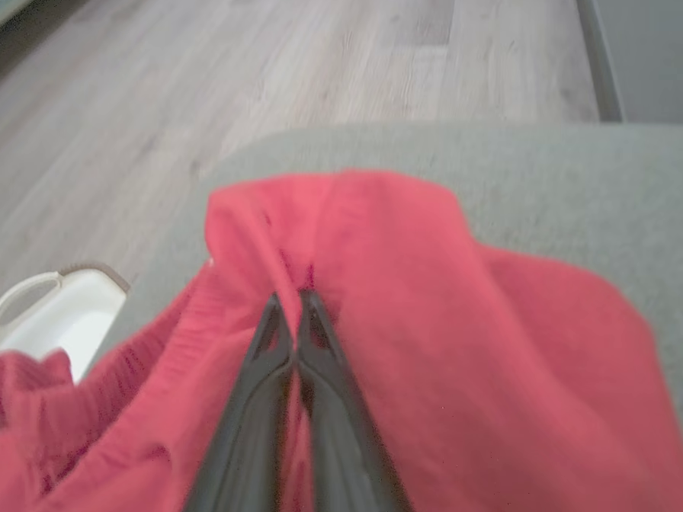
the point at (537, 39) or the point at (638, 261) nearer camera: the point at (638, 261)
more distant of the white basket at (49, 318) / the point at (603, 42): the point at (603, 42)
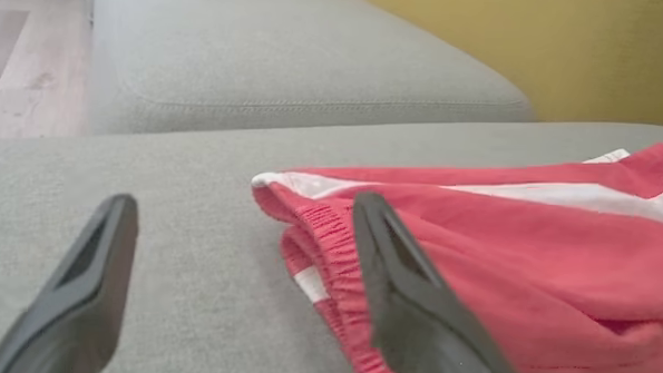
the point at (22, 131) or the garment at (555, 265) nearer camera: the garment at (555, 265)
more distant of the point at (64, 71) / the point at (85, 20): the point at (85, 20)
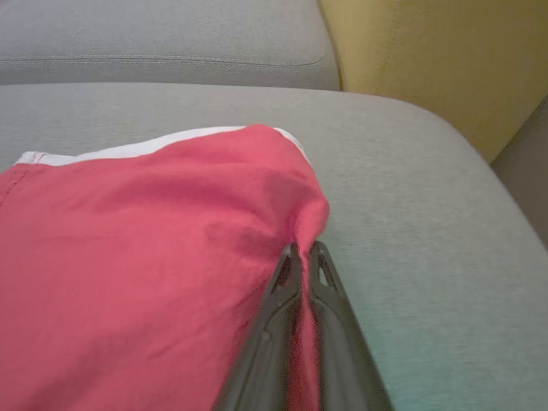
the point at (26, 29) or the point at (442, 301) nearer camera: the point at (442, 301)
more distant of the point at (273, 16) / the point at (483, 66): the point at (273, 16)
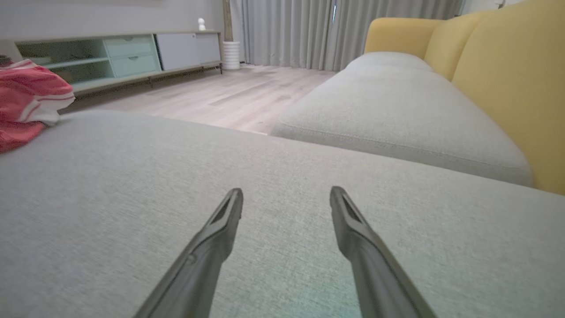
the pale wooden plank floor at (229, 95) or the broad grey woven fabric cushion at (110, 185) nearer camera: the broad grey woven fabric cushion
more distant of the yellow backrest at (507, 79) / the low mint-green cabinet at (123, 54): the low mint-green cabinet
